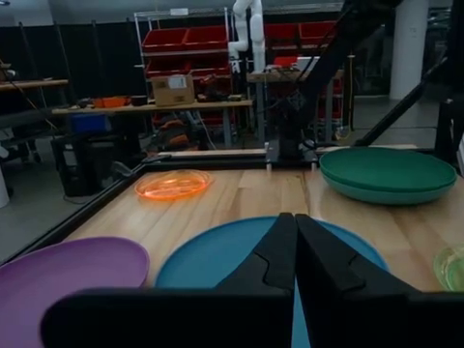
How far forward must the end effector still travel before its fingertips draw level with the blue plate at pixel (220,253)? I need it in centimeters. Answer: Approximately 25.5 centimeters.
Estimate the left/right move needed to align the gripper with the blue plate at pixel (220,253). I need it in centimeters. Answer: Looks like 7.7 centimeters to the left.
